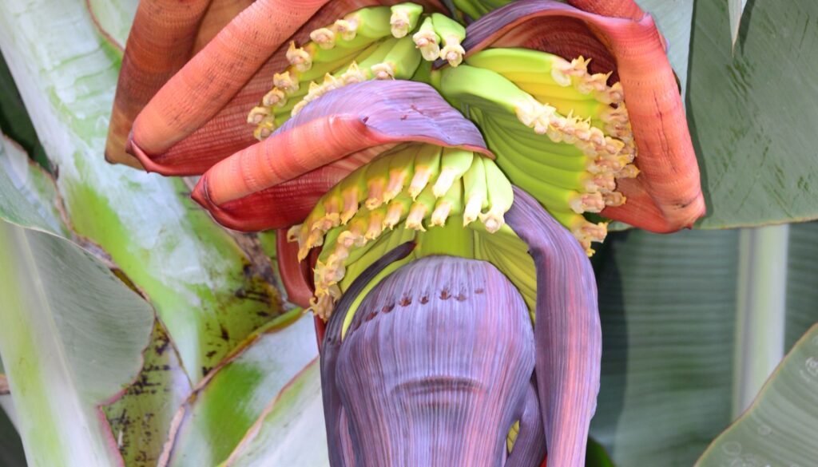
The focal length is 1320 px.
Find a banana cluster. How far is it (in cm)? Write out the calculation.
Pixel: (399, 203)
Opposite edges: (299, 247), (497, 167)
Apparent size = √((497 - 299)² + (247 - 167)²) = 214 px
Physical size ≈ 12.3 cm
Depth = focal length × physical size / apparent size = 1320 × 12.3 / 214 = 75.9 cm
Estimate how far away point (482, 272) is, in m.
0.74
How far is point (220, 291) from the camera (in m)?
0.98
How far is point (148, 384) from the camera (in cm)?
96.6
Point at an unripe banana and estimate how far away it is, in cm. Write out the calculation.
Pixel: (490, 93)
Opposite edges: (441, 74), (548, 112)
Apparent size = √((548 - 441)² + (112 - 74)²) = 114 px
Physical size ≈ 6.7 cm
Depth = focal length × physical size / apparent size = 1320 × 6.7 / 114 = 77.6 cm
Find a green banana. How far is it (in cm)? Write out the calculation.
Pixel: (524, 65)
Opposite edges: (470, 56), (584, 62)
Apparent size = √((584 - 470)² + (62 - 56)²) = 114 px
Physical size ≈ 6.7 cm
Depth = focal length × physical size / apparent size = 1320 × 6.7 / 114 = 77.6 cm
